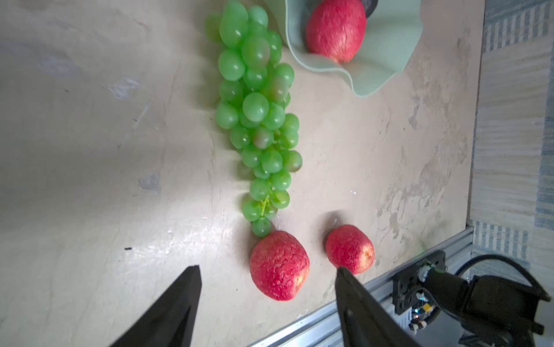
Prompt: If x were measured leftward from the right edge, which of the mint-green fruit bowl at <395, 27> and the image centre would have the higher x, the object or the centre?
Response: the centre

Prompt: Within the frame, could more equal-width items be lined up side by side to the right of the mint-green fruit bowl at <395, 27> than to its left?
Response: no

